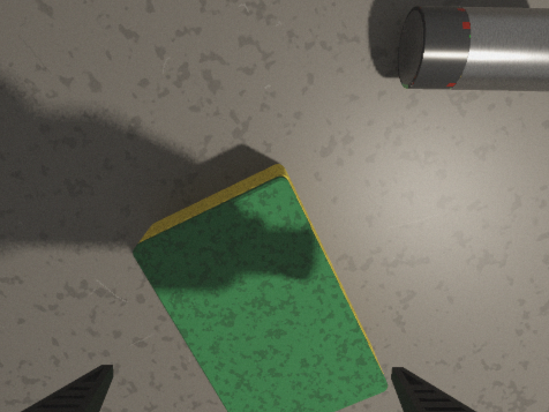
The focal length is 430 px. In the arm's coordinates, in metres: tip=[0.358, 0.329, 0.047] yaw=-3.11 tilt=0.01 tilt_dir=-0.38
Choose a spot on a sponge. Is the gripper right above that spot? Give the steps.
Sponge: pixel (261, 306)
Spot straight below the gripper: (254, 296)
Error right in the picture ~ 0.003 m
Error up in the picture ~ -0.005 m
Picture right, in the arm's axes = (cos(yaw), sin(yaw)) = (cos(-3.11), sin(-3.11)) = (-1.000, -0.032)
Picture up, in the arm's axes = (-sin(yaw), cos(yaw)) = (0.032, -1.000)
Move = error right * picture right + error up * picture up = 0.003 * (-1.000, -0.032) + (-0.005) * (0.032, -1.000) = (-0.003, 0.005) m
Goal = tip + move = (0.358, 0.329) + (-0.003, 0.005) = (0.355, 0.334) m
Distance to move = sqrt((-0.003)**2 + 0.005**2) = 0.006 m
Lined up (within 0.02 m)? 0.006 < 0.02, so yes
